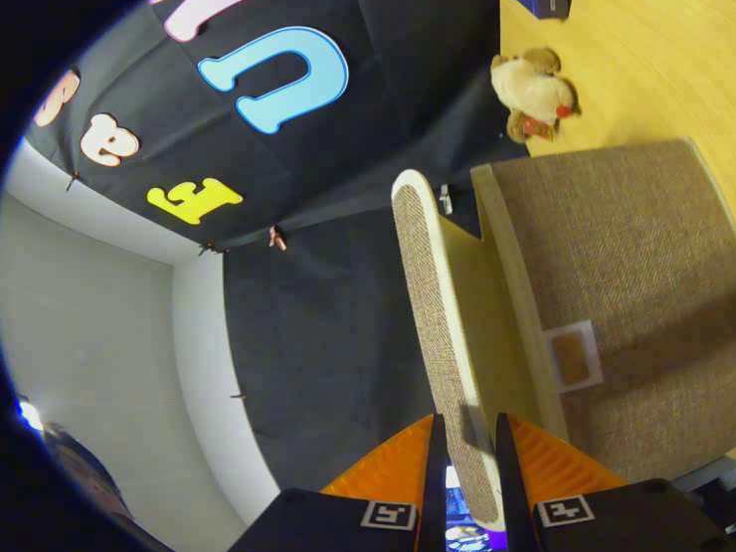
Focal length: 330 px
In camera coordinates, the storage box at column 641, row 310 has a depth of 5.1in.
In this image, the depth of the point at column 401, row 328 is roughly 40.3in.
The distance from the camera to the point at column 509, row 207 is 6.5in.
